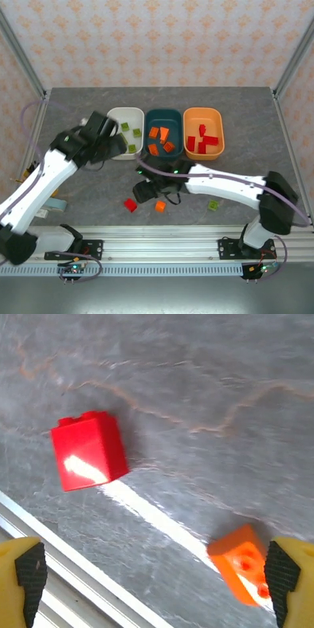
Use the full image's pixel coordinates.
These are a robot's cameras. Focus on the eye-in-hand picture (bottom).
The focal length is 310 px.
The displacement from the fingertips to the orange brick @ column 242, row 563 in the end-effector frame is 0.046 m to the right, 0.059 m down and 0.047 m forward.
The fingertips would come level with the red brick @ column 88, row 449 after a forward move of 0.087 m.
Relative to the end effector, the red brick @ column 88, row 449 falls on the left.
